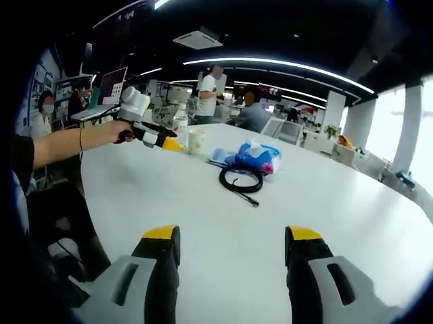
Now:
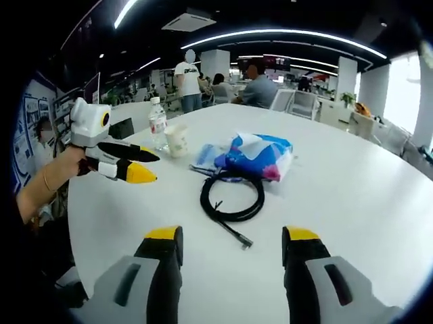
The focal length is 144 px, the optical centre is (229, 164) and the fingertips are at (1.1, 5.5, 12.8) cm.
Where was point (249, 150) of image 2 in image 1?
[253, 152]
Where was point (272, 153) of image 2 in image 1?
[269, 155]
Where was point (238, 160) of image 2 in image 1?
[245, 158]
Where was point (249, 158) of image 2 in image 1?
[254, 156]
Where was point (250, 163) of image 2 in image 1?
[254, 160]
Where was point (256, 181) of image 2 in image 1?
[257, 173]
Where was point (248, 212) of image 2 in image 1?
[253, 187]
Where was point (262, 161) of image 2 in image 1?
[261, 160]
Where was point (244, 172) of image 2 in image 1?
[248, 167]
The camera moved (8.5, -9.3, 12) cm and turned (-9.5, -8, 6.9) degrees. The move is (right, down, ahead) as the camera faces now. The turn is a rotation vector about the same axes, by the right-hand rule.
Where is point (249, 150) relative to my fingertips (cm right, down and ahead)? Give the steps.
In image 1: (253, 152)
Lens distortion: small
Without the rotation = (253, 152) rotated by (9.5, 8, -6.9) degrees = (272, 122)
Parallax in y = 122 - 150 = -28 px
Pixels from centre = 122 - 164 = -42 px
Depth = (focal length · move down - pixels from centre · move ahead) / parallax = (144 · (-9.3) - (-42) · 12) / (-28) = (-1339.2 - (-504)) / (-28) = -835.2 / (-28) = 29.8 cm
Right of the camera = (x - centre x) · depth / focal length = (249 - 229) · 29.8 / 144 = 4.1 cm
Down from the camera = (y - centre y) · depth / focal length = (150 - 164) · 29.8 / 144 = -2.9 cm
From the fingertips = (right, down, depth) - fingertips = (4.1, -2.9, 29.8) - (1.1, 5.5, 12.8) = (3.0, -8.4, 17.0) cm
If I closed now, would that point be between the fingertips? no
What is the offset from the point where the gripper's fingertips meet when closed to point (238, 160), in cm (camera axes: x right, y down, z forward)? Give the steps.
In image 1: (245, 158)
Lens distortion: small
Without the rotation = (245, 158) rotated by (9.5, 8, -6.9) degrees = (264, 130)
Parallax in y = 130 - 160 = -30 px
Pixels from centre = 130 - 164 = -34 px
Depth = (focal length · move down - pixels from centre · move ahead) / parallax = (144 · (-9.3) - (-34) · 12) / (-30) = (-1339.2 - (-408)) / (-30) = -931.2 / (-30) = 31.0 cm
Right of the camera = (x - centre x) · depth / focal length = (238 - 229) · 31.0 / 144 = 1.9 cm
Down from the camera = (y - centre y) · depth / focal length = (160 - 164) · 31.0 / 144 = -0.9 cm
From the fingertips = (right, down, depth) - fingertips = (1.9, -0.9, 31.0) - (1.1, 5.5, 12.8) = (0.8, -6.4, 18.2) cm
If I closed now, would that point be between the fingertips? no
